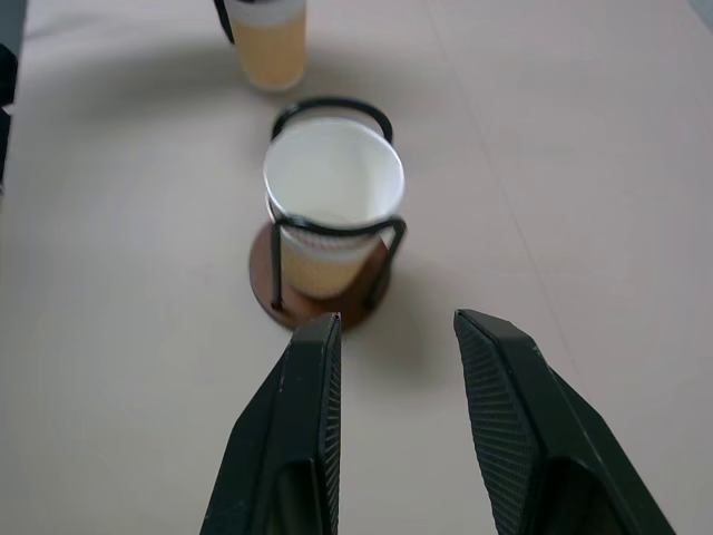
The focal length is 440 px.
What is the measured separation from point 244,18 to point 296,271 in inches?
7.96

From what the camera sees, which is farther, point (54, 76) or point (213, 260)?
point (54, 76)

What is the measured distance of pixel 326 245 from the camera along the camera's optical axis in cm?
22.4

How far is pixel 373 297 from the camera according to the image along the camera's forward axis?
30.2 centimetres

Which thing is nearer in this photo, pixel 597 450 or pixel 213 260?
pixel 597 450

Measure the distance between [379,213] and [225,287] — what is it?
0.129 metres

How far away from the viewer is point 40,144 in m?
0.349

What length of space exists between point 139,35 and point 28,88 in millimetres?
109

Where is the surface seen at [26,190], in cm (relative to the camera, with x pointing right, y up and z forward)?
(-24.5, 5.8, 32.8)

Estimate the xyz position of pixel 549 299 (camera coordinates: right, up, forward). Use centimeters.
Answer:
(15.7, -2.5, 34.6)

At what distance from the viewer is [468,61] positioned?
1.497 ft

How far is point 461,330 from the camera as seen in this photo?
0.320 ft

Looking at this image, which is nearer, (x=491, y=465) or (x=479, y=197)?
(x=491, y=465)

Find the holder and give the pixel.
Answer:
(269,280)

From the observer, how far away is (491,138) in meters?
0.412

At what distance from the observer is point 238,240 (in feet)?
1.092

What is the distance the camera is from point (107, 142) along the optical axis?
0.357 m

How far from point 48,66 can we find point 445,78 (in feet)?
1.203
